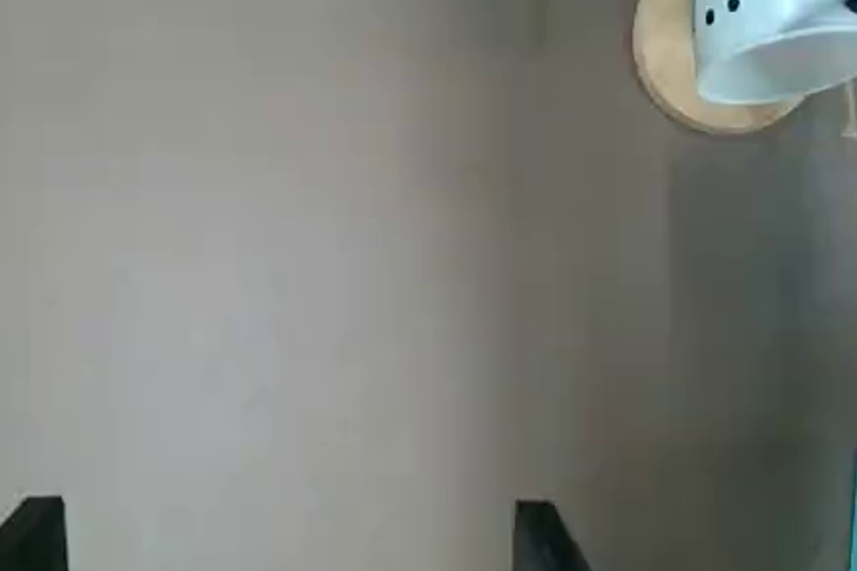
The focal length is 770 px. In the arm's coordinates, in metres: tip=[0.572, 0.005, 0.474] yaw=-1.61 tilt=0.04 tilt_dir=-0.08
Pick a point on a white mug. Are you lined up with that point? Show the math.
White mug: at (784, 32)
Spot straight below the gripper: (334, 273)
Gap right in the picture ≈ 0.236 m
Gap up in the picture ≈ 0.145 m
Picture right, in the arm's axes = (cos(yaw), sin(yaw)) = (cos(-1.61), sin(-1.61)) = (-0.039, -0.999)
Picture up, in the arm's axes = (-sin(yaw), cos(yaw)) = (0.999, -0.039)
Move = gap right × picture right + gap up × picture up = 0.236 × (-0.039, -0.999) + 0.145 × (0.999, -0.039) = (0.136, -0.241) m
Target = tip + move = (0.572, 0.005) + (0.136, -0.241) = (0.708, -0.236) m
Length of the move = √(0.136² + (-0.241)²) = 0.277 m
Lined up (within 0.02 m)? 0.277 ≥ 0.02, so no
